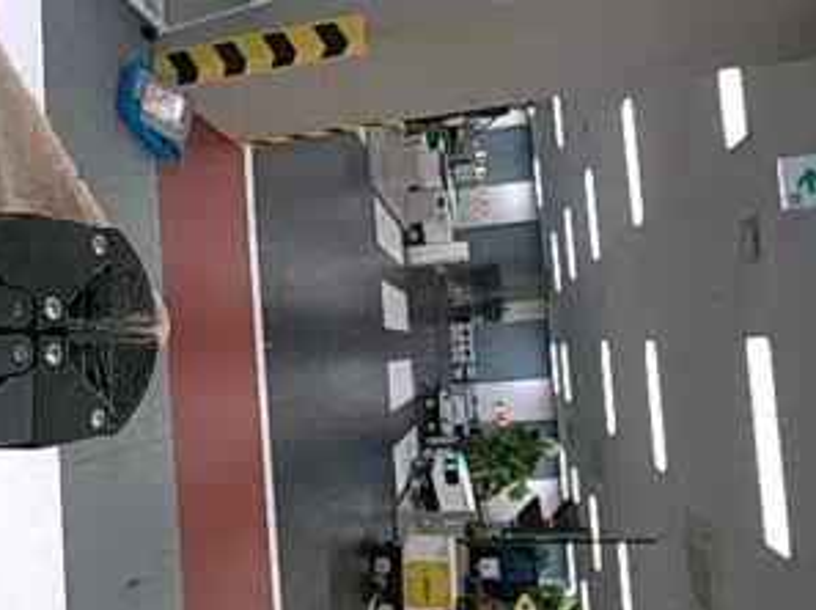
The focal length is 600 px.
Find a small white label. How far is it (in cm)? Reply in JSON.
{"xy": [811, 185], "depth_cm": 250.9}
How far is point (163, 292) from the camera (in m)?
2.22
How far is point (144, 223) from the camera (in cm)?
209.8
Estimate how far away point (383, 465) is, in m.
5.92
